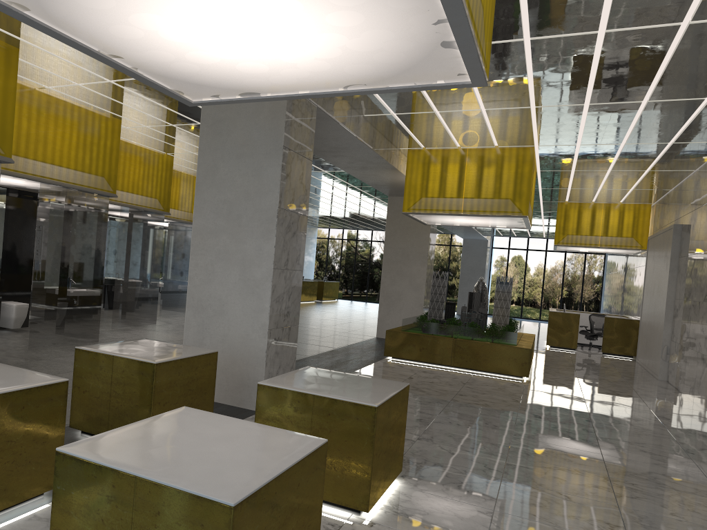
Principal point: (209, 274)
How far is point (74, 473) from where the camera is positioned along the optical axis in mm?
3651

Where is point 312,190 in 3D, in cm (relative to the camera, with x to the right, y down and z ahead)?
(458, -375, 2634)

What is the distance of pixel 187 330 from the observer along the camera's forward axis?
34.1ft

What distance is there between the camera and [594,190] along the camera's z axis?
20.4 meters

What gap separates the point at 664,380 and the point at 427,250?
790 centimetres

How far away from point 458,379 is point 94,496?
1280 cm

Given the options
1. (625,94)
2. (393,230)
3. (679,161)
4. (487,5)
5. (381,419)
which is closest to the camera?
(487,5)

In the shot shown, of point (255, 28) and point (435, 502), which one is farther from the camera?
point (435, 502)

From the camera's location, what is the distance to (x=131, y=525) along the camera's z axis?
3.43m

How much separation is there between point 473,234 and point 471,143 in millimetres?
24082

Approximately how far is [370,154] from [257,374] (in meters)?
7.48

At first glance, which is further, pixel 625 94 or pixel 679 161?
pixel 679 161

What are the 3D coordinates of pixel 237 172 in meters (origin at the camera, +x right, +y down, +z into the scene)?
(0.46, -1.71, 9.97)

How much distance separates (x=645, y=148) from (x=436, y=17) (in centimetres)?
1343

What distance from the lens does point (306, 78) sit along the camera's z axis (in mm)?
5381

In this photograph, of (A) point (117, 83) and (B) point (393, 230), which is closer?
(A) point (117, 83)

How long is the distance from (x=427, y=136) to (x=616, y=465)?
871 cm

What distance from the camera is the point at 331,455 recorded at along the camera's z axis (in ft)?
19.4

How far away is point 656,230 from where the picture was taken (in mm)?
21242

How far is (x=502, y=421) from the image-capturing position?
10.4 meters

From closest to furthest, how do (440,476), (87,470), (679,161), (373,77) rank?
(87,470), (373,77), (440,476), (679,161)

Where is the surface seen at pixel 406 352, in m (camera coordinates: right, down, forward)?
(5.47, 2.21, 16.48)

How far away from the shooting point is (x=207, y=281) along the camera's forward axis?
1022 cm
